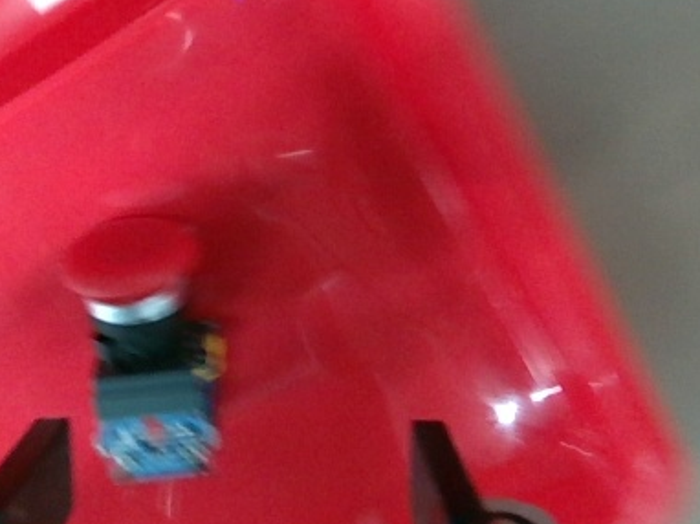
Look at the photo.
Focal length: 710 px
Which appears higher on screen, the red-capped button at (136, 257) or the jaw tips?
the red-capped button at (136, 257)
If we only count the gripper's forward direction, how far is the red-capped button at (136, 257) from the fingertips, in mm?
approx. 48 millimetres
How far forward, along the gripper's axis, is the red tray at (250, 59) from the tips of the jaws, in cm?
approx. 5.4 centimetres
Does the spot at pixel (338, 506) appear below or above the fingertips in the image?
below
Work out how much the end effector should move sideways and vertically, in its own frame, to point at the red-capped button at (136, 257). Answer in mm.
left: 34 millimetres, then up: 35 millimetres
